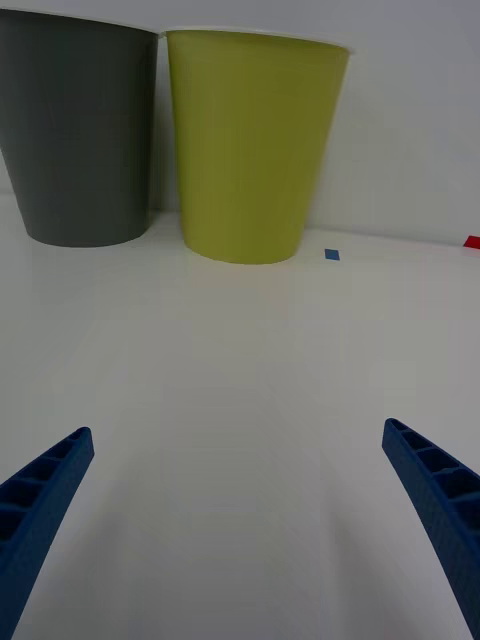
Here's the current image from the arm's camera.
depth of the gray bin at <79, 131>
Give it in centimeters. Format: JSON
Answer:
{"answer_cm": 40}
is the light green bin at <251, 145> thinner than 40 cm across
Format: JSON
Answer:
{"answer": true}
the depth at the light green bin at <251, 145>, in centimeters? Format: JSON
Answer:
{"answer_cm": 40}
